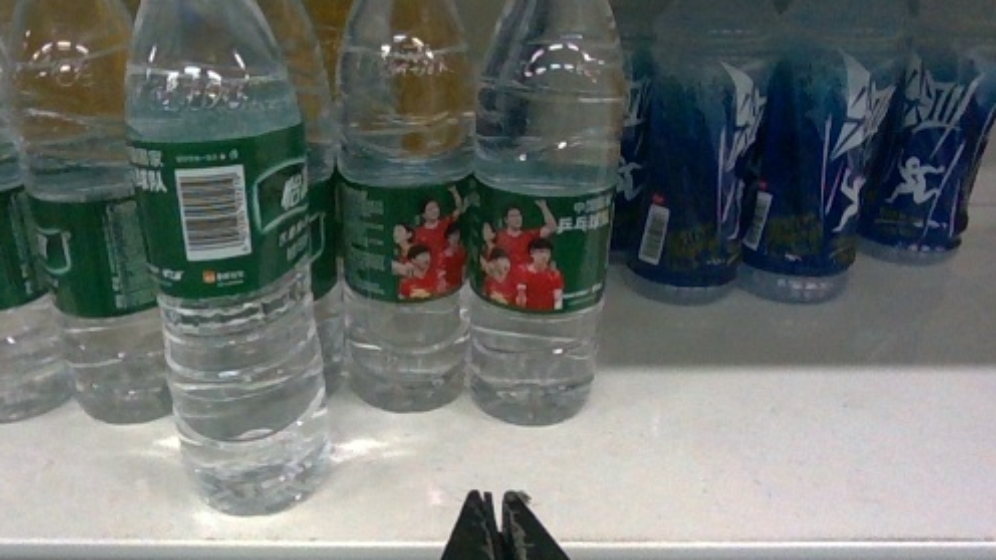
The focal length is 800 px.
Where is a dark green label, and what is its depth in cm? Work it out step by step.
Location: (221, 203)
Endpoints: (143, 222), (307, 206)
Size in pixels = √((307 - 143)² + (222 - 206)²) = 165 px
Real size ≈ 5.7 cm
Depth = focal length × real size / size in pixels = 800 × 5.7 / 165 = 27.6 cm
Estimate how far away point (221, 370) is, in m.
0.292
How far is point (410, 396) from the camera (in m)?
0.390
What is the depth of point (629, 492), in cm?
34.0
